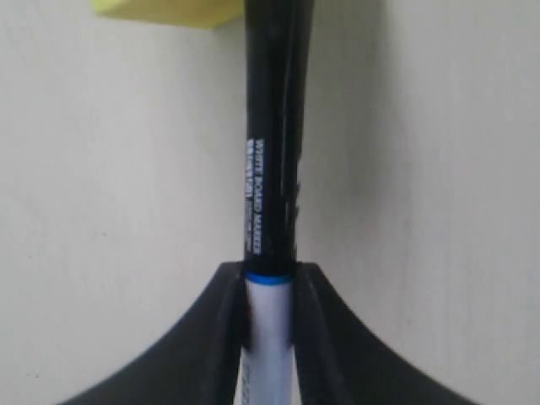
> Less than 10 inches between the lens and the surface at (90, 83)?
yes
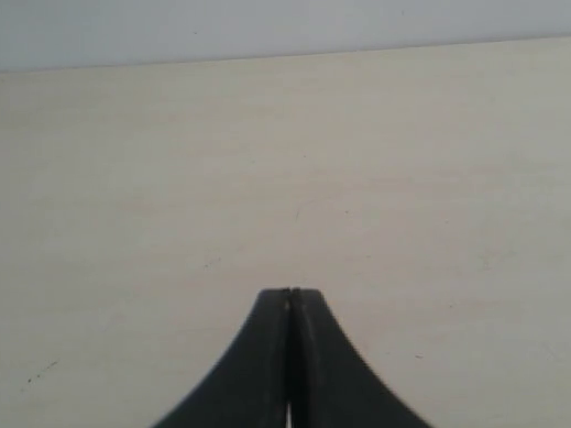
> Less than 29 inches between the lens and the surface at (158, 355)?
yes
